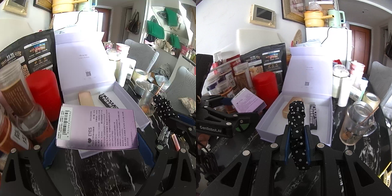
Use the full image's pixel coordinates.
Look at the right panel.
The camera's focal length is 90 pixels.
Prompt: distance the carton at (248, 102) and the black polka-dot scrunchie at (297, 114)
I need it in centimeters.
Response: 10.3 cm.

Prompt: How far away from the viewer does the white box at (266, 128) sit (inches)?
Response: 12.3 in.

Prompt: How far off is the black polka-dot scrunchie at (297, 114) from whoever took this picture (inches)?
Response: 4.8 in.

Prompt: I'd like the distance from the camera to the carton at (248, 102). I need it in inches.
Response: 6.5 in.

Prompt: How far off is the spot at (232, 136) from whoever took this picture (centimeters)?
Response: 8.9 cm.

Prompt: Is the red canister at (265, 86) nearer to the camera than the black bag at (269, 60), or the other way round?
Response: The red canister.

